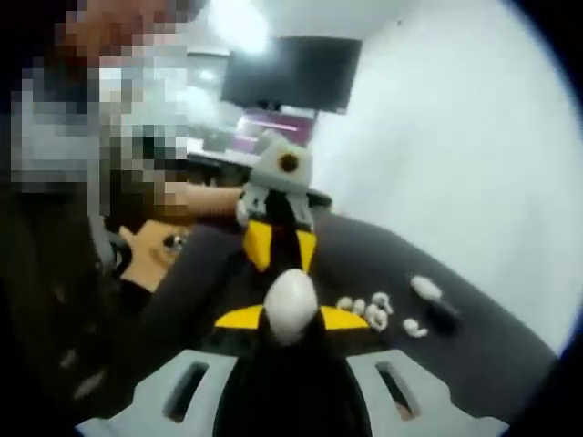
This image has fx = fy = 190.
### camera distance: point column 323, row 269 less than the case near column 291, row 301? (Y/N)
N

### How far off is the dark monitor near column 290, row 73 from whoever took this picture?
around 63.5 cm

### I'd like to know which is nearer the camera: point column 258, row 75 or point column 242, row 258.
point column 242, row 258

### Tell me the distance from the viewpoint to point column 340, row 300.
around 18.0 cm

### Estimate the camera's range to point column 406, row 86.
around 72.3 cm

### Tell me the distance from the viewpoint to point column 264, row 146.
around 23.4 cm

### Along the viewing direction, how far away is point column 272, row 127?
around 75.6 cm

### Estimate the distance that separates the case near column 291, row 301 and the dark monitor near column 290, row 73.
around 85.2 cm

